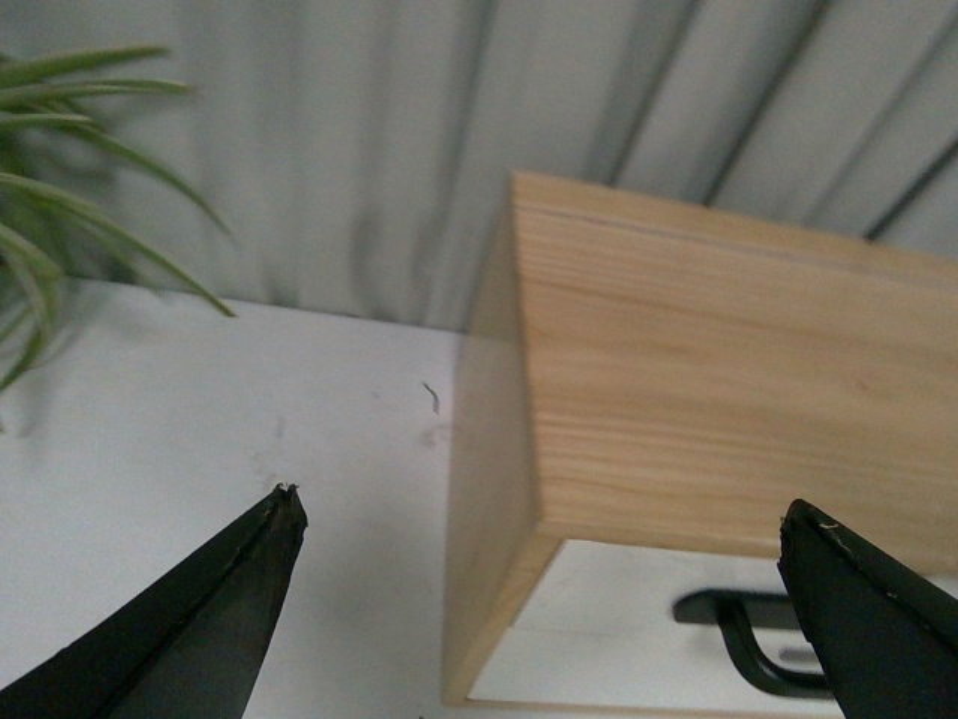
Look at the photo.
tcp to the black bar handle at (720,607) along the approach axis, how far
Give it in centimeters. 8.7
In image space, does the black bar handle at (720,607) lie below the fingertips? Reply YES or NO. YES
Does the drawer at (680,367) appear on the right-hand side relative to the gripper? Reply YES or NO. YES
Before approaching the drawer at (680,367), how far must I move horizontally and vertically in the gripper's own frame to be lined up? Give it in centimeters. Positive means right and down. (8.7, 7.2)
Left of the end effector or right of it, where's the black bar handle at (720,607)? right
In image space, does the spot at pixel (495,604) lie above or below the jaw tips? below
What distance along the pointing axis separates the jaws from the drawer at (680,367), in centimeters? 16.7
